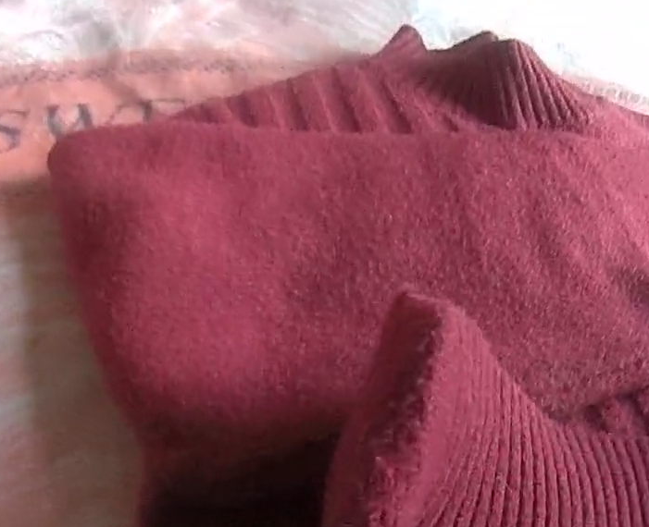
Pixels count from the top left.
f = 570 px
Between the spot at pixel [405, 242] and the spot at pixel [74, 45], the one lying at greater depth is the spot at pixel [74, 45].
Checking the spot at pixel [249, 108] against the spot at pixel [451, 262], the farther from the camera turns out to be the spot at pixel [249, 108].
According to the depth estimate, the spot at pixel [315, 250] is 21 cm from the camera.
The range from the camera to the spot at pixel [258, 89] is 28 cm.
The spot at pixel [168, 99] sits 29 cm from the camera.
